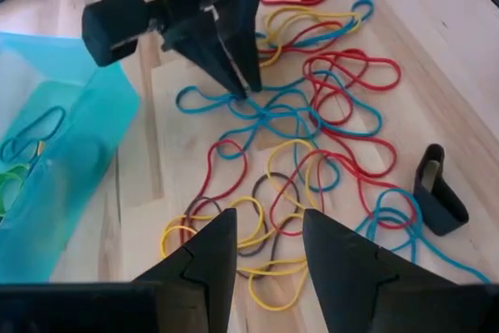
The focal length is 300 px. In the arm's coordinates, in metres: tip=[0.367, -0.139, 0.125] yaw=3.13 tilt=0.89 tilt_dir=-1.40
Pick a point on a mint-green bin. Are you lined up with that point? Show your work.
Mint-green bin: at (24, 74)
Going straight down, the gripper lands at: (295, 276)
Offset right in the image ≈ -0.310 m
Offset up in the image ≈ 0.246 m
Image right, in the arm's axes = (cos(yaw), sin(yaw)) = (cos(3.13), sin(3.13)) = (-1.000, 0.012)
Image up, in the arm's axes = (-sin(yaw), cos(yaw)) = (-0.012, -1.000)
Move = offset right × image right + offset up × image up = -0.310 × (-1.000, 0.012) + 0.246 × (-0.012, -1.000) = (0.307, -0.250) m
Goal = tip + move = (0.367, -0.139) + (0.307, -0.250) = (0.674, -0.389) m
Distance to move = √(0.307² + (-0.250)²) = 0.396 m
Lined up (within 0.02 m)? 0.396 ≥ 0.02, so no
